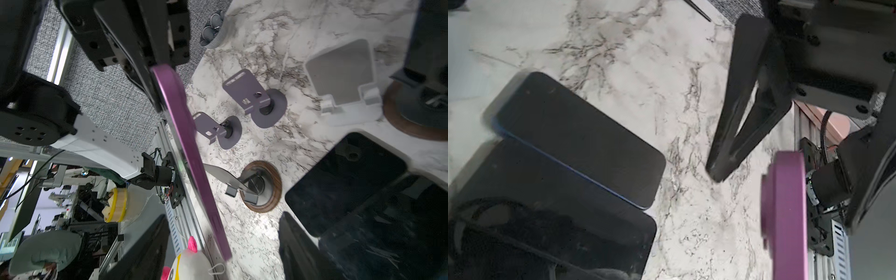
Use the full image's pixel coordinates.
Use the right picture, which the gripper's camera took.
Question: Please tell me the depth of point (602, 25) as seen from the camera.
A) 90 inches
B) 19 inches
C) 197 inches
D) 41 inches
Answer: B

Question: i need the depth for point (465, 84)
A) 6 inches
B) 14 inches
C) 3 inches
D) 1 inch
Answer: B

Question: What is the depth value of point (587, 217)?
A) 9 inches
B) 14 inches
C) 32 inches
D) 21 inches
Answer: B

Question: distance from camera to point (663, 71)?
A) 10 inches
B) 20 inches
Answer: B

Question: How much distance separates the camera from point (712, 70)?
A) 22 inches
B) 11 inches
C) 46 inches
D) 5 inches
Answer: A

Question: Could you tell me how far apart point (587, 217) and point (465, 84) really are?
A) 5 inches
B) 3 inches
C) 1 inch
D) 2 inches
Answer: A

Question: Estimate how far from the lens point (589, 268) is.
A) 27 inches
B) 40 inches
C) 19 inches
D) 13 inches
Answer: D

